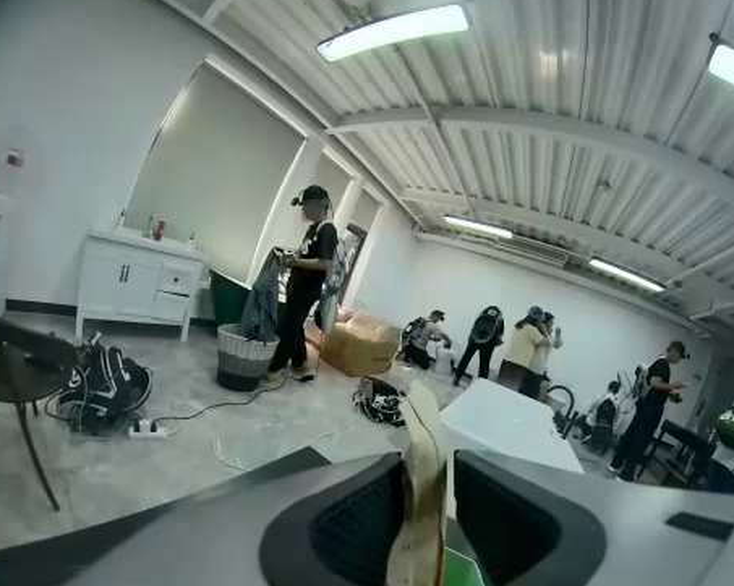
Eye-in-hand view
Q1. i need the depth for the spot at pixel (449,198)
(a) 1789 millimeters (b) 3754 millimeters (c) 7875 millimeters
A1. (b) 3754 millimeters

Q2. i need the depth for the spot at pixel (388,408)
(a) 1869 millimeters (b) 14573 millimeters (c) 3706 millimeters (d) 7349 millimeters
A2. (a) 1869 millimeters

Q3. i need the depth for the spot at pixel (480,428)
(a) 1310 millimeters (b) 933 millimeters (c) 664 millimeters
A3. (b) 933 millimeters

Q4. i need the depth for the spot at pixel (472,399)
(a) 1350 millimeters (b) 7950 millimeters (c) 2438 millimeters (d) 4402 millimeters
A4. (a) 1350 millimeters

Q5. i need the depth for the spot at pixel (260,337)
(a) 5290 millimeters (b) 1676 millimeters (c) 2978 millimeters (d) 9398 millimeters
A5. (b) 1676 millimeters

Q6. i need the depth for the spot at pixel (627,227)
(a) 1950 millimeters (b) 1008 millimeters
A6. (a) 1950 millimeters

